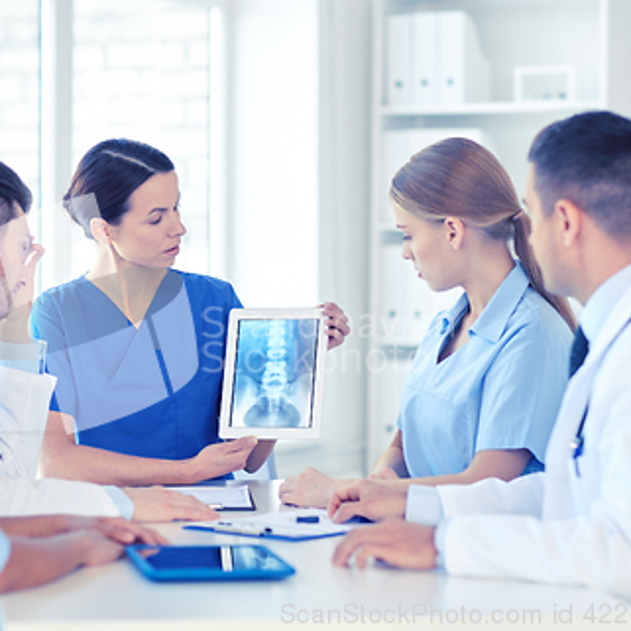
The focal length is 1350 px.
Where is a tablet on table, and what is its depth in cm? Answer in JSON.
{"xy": [209, 563], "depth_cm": 196.7}
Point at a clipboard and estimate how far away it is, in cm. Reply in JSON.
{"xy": [282, 525], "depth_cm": 225.4}
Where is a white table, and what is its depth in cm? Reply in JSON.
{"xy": [299, 598], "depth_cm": 186.0}
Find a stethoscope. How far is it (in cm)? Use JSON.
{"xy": [584, 415], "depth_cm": 201.5}
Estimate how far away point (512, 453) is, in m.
2.454
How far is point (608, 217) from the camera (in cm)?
204.8
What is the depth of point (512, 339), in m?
2.498
